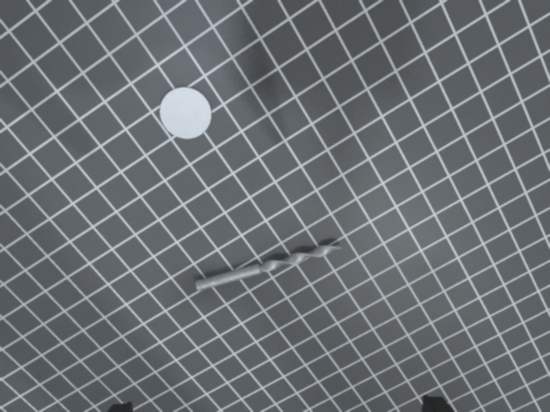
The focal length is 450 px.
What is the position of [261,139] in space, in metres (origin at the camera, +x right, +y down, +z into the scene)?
(-0.006, -0.030, 0.203)

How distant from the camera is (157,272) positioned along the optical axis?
0.738 feet

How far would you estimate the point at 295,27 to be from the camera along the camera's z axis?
187 millimetres

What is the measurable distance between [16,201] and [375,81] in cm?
17.4

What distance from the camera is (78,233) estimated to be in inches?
8.49

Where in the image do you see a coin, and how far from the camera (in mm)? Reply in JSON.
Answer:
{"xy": [186, 112], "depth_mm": 196}

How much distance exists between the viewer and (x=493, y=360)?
0.833 feet

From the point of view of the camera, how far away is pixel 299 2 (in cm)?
18.4

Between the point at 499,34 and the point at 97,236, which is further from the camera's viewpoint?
the point at 97,236

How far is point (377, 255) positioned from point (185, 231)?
0.320 feet

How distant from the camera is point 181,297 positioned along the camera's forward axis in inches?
9.08

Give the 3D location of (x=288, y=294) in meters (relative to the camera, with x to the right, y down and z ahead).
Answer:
(0.007, 0.046, 0.233)

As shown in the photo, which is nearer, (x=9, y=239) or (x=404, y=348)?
(x=9, y=239)

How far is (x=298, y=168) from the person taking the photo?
0.686 ft

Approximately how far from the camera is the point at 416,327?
0.244 m

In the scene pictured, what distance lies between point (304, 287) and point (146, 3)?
151mm

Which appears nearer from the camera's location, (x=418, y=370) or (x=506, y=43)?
(x=506, y=43)

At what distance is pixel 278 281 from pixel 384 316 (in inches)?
2.42
